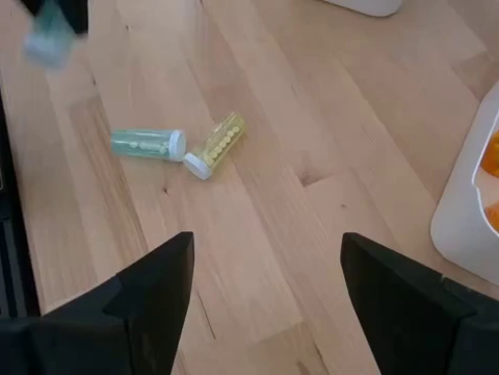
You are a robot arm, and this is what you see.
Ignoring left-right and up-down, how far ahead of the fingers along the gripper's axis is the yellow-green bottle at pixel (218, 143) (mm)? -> Approximately 197mm.
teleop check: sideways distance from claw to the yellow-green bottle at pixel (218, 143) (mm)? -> 32mm to the left.
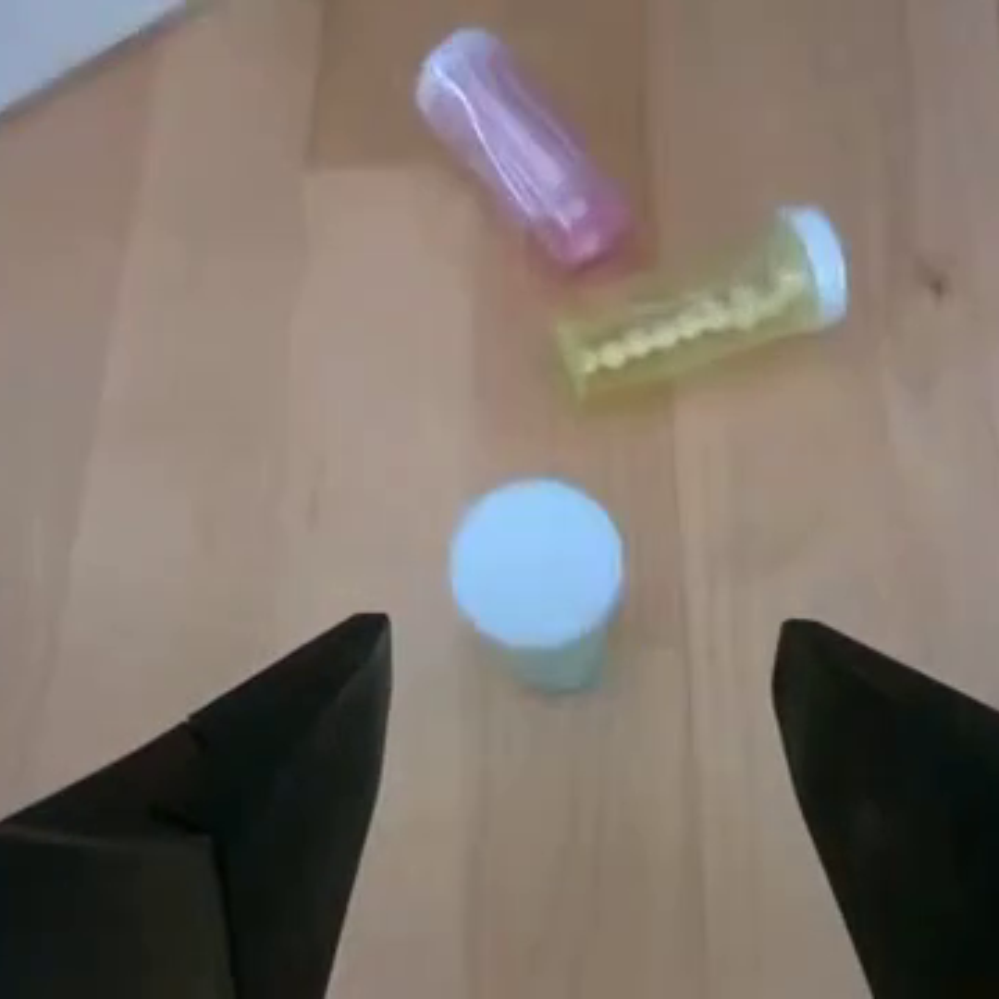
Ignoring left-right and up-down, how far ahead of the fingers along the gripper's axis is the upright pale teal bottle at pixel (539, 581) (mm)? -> Approximately 26mm.
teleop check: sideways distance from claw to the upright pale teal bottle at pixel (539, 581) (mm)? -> 5mm to the left.
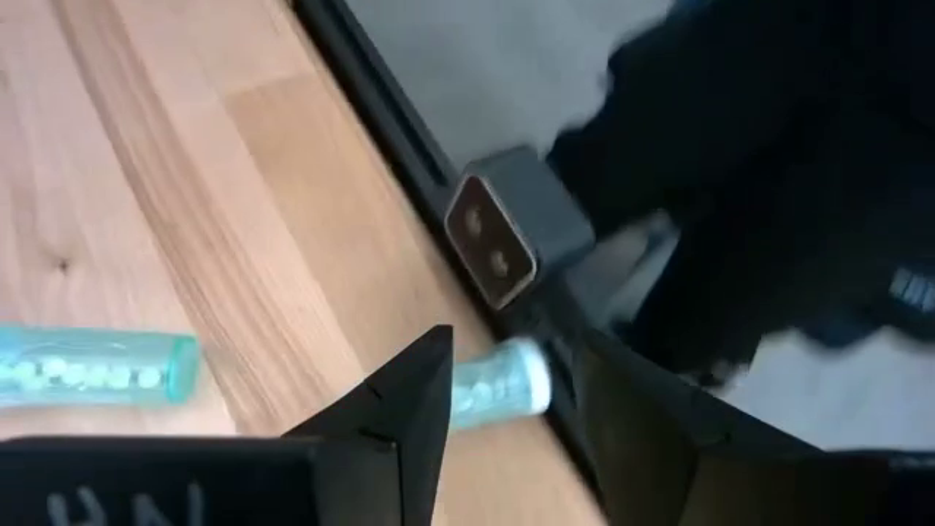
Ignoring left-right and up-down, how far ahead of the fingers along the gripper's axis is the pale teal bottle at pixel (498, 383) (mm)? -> Approximately 44mm.
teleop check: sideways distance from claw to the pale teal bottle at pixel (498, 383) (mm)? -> 1mm to the left.
